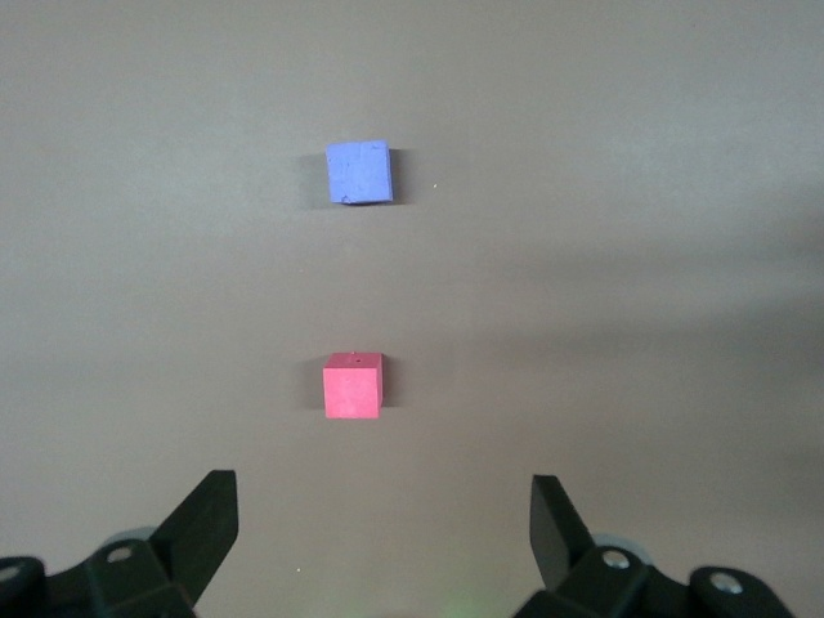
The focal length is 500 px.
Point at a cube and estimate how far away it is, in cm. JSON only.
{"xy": [358, 164], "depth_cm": 51.0}
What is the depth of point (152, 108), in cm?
55.4
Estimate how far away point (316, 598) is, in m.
0.675
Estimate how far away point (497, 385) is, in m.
0.611
